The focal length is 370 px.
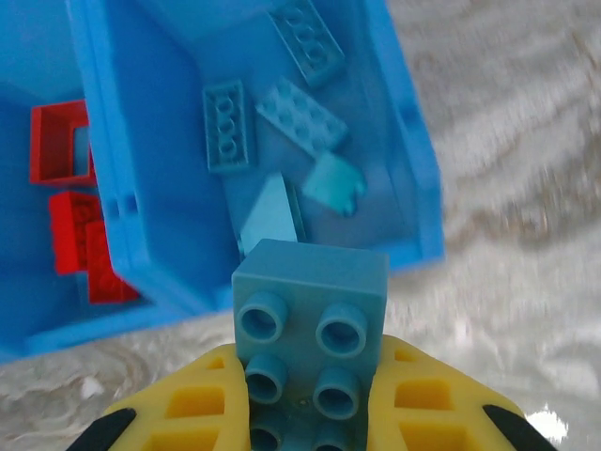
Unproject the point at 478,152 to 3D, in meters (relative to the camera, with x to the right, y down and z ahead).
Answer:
(0.123, -0.051, 0.254)

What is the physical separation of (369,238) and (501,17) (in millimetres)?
183

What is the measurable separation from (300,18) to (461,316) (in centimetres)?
24.1

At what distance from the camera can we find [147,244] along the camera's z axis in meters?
0.182

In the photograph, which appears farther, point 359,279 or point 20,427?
point 20,427

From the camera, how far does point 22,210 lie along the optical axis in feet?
0.942

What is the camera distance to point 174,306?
8.61 inches

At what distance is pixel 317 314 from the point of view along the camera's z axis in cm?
7.3

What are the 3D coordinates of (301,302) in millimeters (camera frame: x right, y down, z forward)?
(0, 15, 73)

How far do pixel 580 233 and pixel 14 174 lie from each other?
417 millimetres

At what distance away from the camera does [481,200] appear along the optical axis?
0.252 m

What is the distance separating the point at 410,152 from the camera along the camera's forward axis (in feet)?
0.511

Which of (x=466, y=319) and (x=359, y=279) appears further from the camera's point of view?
(x=466, y=319)

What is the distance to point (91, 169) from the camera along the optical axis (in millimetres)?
291

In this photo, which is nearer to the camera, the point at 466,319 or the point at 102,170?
the point at 102,170

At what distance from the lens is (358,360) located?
2.95 inches

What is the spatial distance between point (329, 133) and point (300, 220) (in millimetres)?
64

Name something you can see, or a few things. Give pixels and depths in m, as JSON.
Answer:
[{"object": "light blue brick", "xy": [310, 304], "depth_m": 0.073}]
